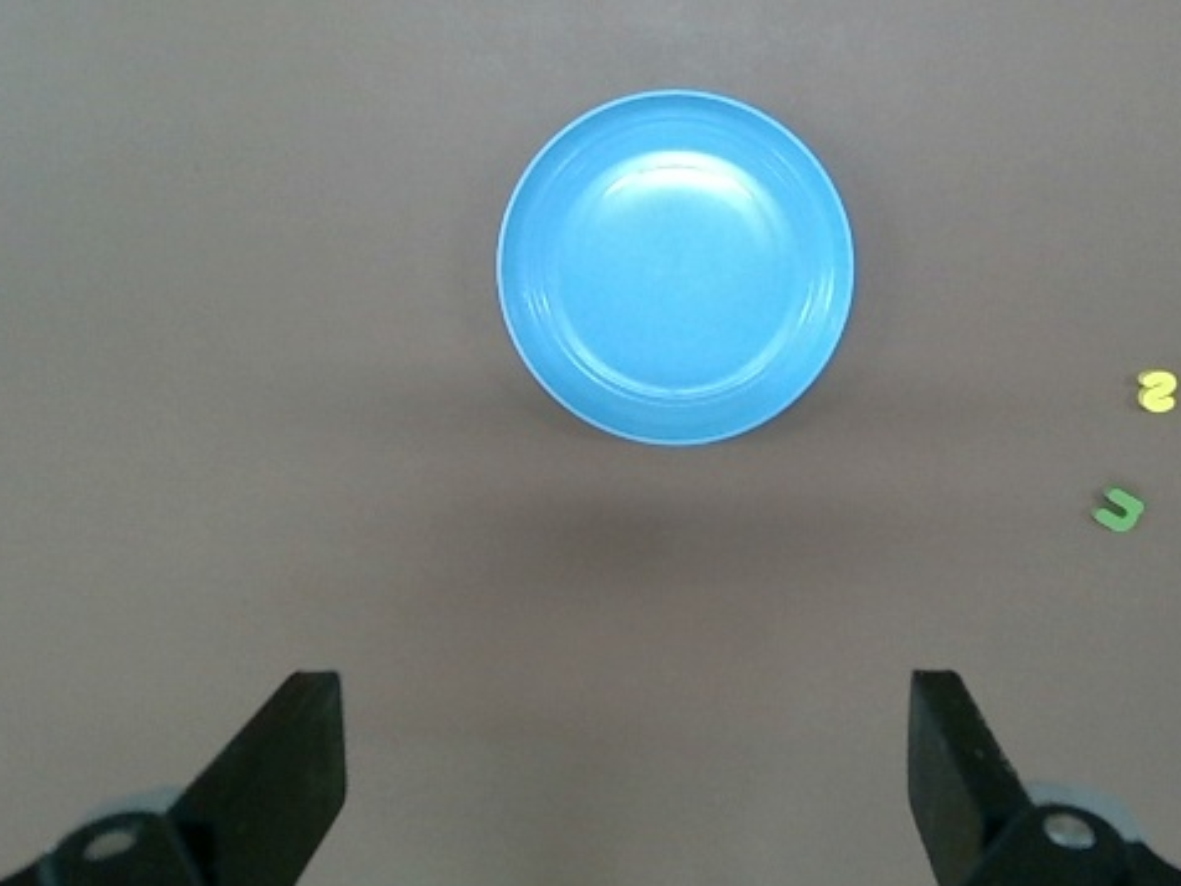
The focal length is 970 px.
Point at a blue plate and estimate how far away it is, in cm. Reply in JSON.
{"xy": [673, 269], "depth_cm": 55.0}
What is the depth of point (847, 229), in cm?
52.7
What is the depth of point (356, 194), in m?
0.551
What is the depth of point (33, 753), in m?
0.600
